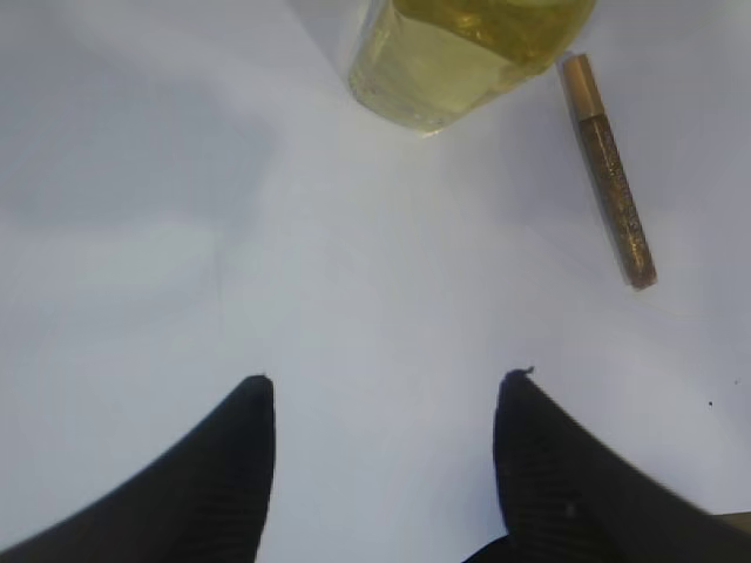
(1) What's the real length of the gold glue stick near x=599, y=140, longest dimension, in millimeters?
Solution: 129
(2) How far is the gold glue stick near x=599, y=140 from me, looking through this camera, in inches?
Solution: 12.1
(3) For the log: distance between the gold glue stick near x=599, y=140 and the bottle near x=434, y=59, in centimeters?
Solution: 15.2
